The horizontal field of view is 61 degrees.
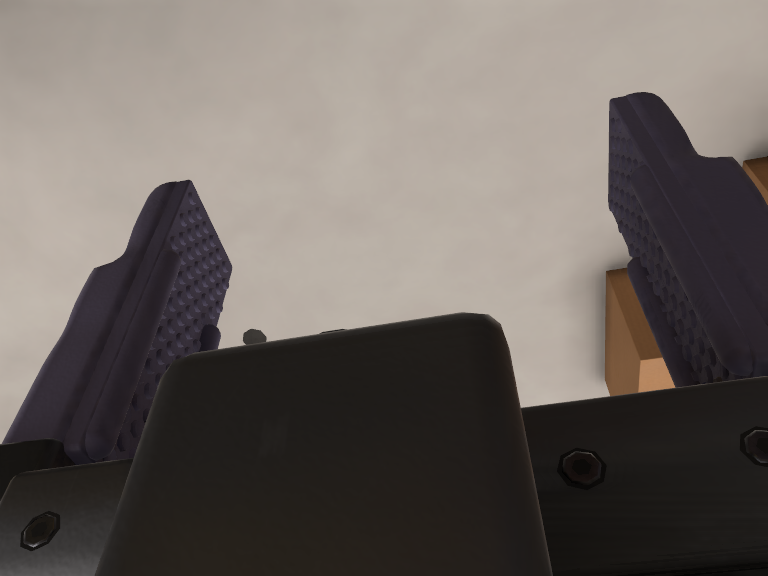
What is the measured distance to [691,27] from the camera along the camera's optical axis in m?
1.031

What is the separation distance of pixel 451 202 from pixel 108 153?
2.075ft

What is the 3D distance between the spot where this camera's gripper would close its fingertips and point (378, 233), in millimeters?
1147

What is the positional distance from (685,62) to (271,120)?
69.2cm

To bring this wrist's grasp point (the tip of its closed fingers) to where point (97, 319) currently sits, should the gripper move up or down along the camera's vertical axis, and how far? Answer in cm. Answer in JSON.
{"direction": "down", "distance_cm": 2.9}

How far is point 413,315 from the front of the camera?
1.449 meters

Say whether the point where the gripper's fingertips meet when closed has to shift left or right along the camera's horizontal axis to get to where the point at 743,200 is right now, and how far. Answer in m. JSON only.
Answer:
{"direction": "right", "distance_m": 0.054}

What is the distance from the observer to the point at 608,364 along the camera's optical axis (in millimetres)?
1502

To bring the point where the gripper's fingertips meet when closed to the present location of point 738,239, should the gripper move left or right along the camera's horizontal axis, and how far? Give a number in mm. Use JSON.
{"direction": "right", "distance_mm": 49}

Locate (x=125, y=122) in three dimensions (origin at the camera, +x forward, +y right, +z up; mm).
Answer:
(1143, -449, 287)

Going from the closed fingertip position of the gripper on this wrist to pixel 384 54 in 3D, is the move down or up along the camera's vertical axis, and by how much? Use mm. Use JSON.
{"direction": "up", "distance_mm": 353}

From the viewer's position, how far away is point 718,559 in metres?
0.058

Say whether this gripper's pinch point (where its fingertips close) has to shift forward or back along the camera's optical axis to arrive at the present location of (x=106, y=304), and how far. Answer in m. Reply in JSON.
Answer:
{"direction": "back", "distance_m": 0.034}

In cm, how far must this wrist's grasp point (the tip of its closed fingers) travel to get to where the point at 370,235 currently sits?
115.0

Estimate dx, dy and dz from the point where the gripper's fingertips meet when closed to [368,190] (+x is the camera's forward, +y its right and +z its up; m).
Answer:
(1.077, -0.033, 0.160)

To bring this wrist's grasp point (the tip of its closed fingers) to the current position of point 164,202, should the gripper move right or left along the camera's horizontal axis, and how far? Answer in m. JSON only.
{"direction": "left", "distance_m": 0.053}

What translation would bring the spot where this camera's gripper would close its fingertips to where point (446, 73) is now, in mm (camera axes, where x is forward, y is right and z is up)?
(926, 98, 330)

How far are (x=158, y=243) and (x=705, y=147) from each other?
1.230m

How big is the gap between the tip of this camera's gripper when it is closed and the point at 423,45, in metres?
0.968

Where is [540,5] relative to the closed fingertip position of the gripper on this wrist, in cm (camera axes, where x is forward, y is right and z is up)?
(85.3, 23.6, 41.0)
